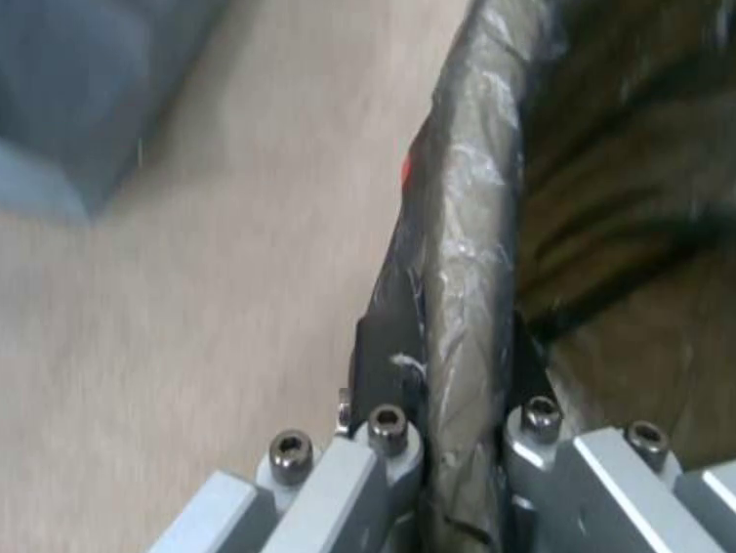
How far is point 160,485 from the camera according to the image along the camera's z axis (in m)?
0.43

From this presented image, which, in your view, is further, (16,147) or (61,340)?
(61,340)

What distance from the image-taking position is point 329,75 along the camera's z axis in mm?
695

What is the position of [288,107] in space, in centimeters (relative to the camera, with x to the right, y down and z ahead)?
(-10.8, -17.4, 67.0)

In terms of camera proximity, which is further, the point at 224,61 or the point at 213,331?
the point at 224,61

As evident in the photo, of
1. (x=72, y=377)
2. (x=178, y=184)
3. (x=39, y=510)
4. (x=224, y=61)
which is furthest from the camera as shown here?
(x=224, y=61)

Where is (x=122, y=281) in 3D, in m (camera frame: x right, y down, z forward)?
(-0.279, 0.005, 0.545)

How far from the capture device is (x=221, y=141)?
646 millimetres

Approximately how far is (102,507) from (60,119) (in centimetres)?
27.5

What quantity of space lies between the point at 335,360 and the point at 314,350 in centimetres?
2.4

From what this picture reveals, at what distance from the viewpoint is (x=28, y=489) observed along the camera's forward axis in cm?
43.2

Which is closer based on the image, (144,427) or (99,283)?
(144,427)

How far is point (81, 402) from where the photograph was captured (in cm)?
47.5

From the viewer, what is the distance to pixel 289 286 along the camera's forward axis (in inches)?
20.79

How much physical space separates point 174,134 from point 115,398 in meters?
0.30

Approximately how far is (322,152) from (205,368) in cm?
25.8

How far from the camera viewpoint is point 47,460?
1.463ft

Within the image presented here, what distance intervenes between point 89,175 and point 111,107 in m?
0.12

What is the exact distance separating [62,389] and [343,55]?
0.49 meters

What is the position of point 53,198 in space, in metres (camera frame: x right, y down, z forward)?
(-0.373, -0.069, 0.570)

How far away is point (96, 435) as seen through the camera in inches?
17.97

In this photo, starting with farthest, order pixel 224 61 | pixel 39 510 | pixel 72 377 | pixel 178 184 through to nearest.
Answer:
pixel 224 61
pixel 178 184
pixel 72 377
pixel 39 510

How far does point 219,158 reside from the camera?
63.0 centimetres
